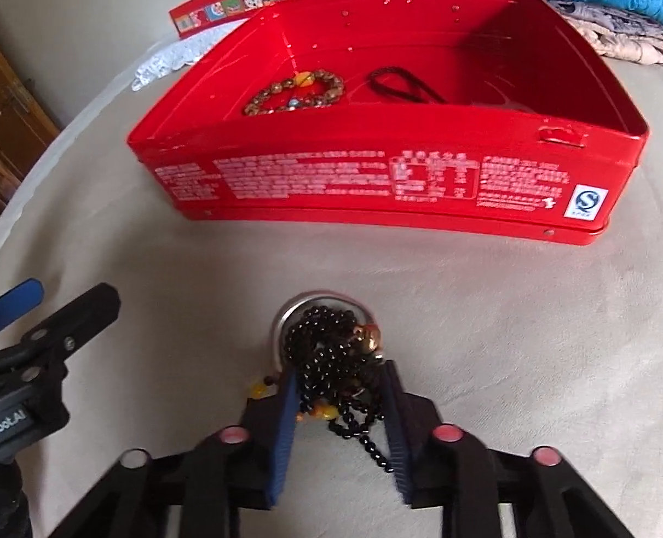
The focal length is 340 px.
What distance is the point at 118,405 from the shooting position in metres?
0.144

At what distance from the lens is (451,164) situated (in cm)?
11.6

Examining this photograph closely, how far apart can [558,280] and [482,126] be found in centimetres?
7.6

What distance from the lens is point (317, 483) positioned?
4.22 inches

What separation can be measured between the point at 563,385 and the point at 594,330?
2.9 centimetres

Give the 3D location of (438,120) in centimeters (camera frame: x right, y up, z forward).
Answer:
(3.6, 5.0, 10.1)

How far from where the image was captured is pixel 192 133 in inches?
5.18

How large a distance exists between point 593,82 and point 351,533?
0.766 ft

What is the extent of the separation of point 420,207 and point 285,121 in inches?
2.65

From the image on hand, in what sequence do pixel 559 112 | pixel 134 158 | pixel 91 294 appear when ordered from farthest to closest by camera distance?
1. pixel 134 158
2. pixel 559 112
3. pixel 91 294

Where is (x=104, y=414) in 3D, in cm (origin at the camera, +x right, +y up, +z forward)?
(-12.7, -7.9, 14.3)

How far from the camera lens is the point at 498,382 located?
0.110 metres

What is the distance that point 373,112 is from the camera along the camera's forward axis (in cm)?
10.6

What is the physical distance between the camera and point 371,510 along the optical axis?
0.319ft

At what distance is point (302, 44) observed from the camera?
0.287 meters

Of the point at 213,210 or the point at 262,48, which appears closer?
the point at 213,210

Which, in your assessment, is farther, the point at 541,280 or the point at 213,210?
the point at 213,210

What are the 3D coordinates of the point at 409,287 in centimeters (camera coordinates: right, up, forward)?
(3.3, -0.8, 14.0)

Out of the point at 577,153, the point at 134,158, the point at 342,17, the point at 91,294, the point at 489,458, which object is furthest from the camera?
the point at 134,158

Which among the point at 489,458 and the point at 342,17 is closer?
the point at 489,458

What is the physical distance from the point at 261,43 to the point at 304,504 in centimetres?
34.0

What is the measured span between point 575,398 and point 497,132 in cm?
10.3

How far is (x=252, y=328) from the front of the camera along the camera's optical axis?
0.148m
